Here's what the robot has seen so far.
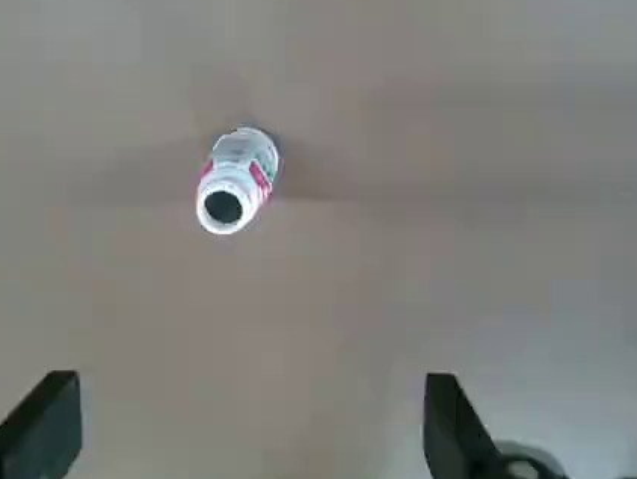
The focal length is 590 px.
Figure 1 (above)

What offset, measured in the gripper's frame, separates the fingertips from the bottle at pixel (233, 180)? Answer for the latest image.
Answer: left: 0.037 meters / up: 0.023 meters / forward: 0.283 meters
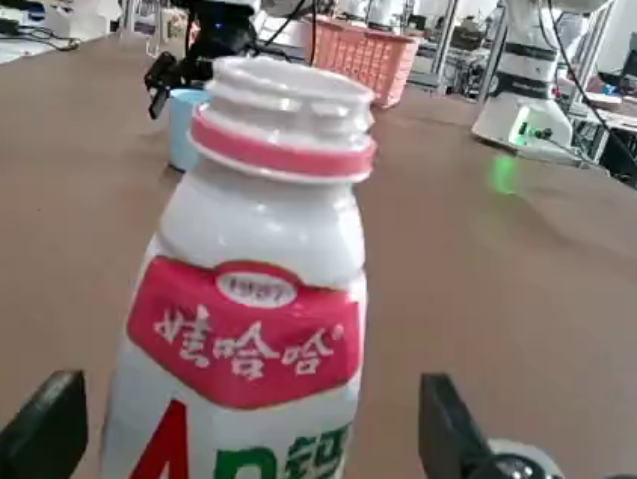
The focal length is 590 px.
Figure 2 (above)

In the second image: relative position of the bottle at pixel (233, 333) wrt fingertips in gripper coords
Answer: left: 0.002 meters / up: 0.028 meters / back: 0.037 meters
